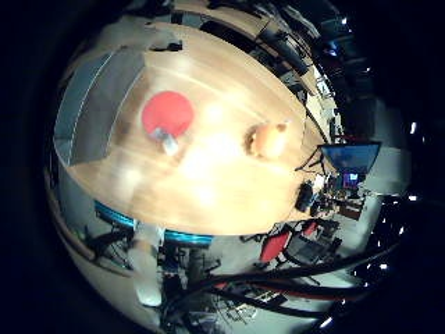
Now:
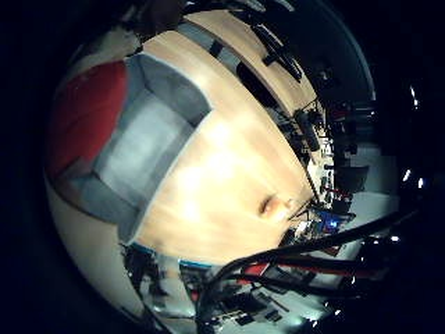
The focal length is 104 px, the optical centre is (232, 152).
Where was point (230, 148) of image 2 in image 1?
[182, 72]
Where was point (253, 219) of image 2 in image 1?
[241, 159]
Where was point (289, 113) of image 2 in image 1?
[252, 35]
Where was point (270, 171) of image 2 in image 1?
[247, 95]
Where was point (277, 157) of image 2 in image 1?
[253, 80]
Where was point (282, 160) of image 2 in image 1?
[263, 85]
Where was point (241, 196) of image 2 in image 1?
[210, 124]
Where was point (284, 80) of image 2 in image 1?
[238, 14]
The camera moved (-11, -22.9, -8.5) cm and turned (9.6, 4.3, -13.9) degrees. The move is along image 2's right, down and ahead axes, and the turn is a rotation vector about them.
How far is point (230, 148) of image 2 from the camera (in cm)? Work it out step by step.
In image 1: (182, 72)
Lens distortion: too large to triangulate
Depth ≈ 37.7 cm
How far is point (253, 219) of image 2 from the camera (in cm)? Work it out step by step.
In image 1: (241, 159)
Lens distortion: too large to triangulate
Depth ≈ 44.1 cm
